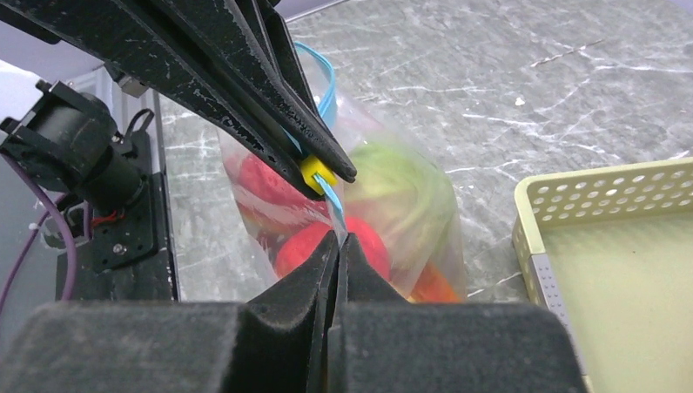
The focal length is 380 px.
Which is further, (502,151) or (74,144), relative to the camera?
(502,151)

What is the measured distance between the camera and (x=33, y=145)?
1.107 feet

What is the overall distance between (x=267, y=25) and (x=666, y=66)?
503mm

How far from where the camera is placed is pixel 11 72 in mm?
330

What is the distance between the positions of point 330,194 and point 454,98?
0.378m

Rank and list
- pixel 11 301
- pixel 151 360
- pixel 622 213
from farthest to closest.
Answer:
pixel 11 301, pixel 622 213, pixel 151 360

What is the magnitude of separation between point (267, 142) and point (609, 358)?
1.057 feet

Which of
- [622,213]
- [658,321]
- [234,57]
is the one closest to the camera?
[234,57]

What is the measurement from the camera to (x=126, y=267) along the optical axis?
16.44 inches

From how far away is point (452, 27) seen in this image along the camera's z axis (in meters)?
0.536

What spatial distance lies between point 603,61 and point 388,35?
283mm

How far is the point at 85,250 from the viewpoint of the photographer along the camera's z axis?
433 mm

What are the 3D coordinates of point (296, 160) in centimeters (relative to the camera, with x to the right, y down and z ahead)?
(-1.8, -1.3, 13.6)

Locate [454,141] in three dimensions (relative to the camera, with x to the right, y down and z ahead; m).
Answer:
(0.124, -0.063, 0.430)

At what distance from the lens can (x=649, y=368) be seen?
0.931 ft

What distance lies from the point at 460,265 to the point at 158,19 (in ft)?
0.987

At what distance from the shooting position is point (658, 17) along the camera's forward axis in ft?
1.565

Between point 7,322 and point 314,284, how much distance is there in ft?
1.584

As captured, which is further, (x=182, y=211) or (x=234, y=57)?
(x=182, y=211)

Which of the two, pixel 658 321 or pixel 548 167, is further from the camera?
pixel 548 167

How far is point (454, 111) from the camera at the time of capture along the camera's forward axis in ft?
1.486

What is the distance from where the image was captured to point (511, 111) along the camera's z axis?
1.437 feet

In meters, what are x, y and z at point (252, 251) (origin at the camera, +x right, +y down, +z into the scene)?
(-0.099, 0.058, 0.401)
